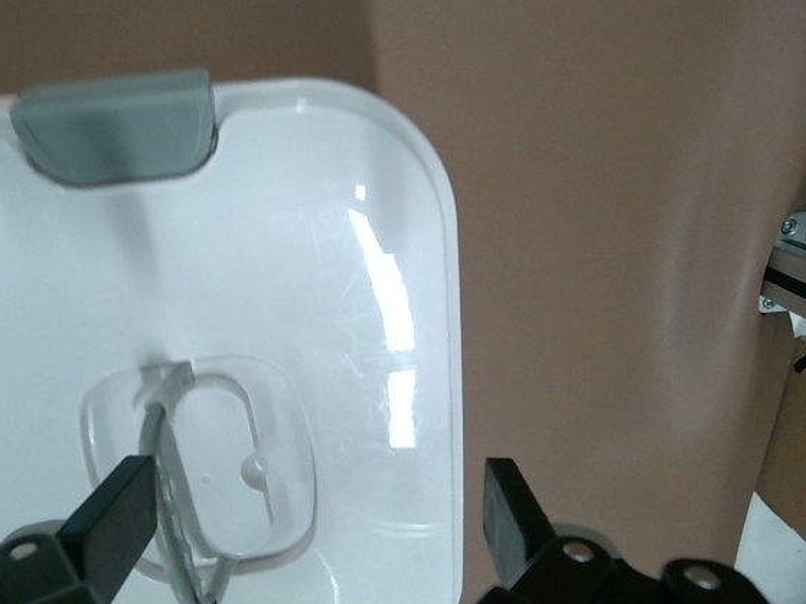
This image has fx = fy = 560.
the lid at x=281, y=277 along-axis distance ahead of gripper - 58mm.
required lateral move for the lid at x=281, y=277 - Left.
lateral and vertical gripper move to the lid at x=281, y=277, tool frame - Left 18mm; up 57mm.
